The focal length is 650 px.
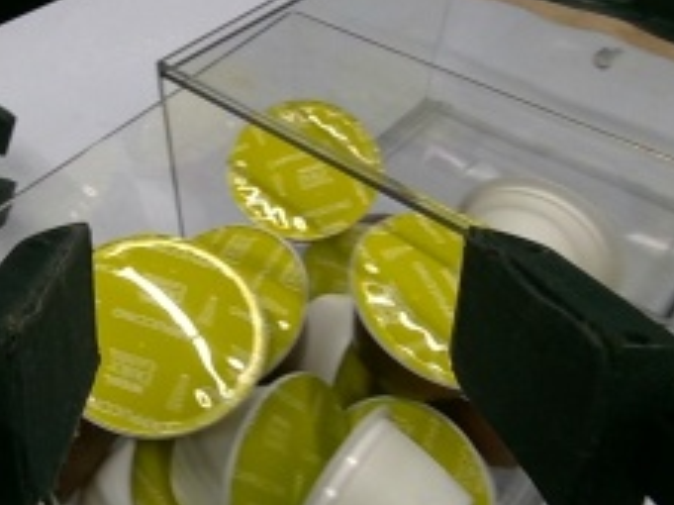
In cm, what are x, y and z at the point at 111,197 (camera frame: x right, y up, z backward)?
(-7.0, 1.7, -19.3)

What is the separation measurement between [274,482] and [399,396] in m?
0.045

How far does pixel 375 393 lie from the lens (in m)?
0.195

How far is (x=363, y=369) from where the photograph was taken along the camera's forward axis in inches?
7.59

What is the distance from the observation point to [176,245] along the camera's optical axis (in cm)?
16.0

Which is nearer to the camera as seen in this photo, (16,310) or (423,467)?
(16,310)

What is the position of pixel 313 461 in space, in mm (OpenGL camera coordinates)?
(-7, -56, -175)

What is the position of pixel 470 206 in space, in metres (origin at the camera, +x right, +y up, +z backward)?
(0.040, 0.014, -0.211)

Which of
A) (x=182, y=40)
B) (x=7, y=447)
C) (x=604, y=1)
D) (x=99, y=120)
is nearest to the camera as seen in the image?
(x=7, y=447)

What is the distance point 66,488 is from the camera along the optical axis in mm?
168

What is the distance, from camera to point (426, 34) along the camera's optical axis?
12.75 inches

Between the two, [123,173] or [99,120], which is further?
[99,120]

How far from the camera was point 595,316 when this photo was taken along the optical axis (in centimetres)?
7.9

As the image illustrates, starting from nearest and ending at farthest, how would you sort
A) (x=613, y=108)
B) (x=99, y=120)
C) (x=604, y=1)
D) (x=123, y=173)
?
1. (x=123, y=173)
2. (x=604, y=1)
3. (x=613, y=108)
4. (x=99, y=120)

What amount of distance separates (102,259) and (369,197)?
0.101 meters

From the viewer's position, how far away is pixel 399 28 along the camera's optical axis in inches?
11.74

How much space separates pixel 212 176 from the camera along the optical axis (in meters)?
0.224

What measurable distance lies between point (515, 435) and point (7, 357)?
0.212ft

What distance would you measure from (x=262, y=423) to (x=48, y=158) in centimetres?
23.2

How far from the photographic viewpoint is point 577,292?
85mm

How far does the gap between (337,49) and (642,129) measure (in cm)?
15.5

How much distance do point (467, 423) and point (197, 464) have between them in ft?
0.257

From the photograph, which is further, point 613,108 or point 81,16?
point 81,16
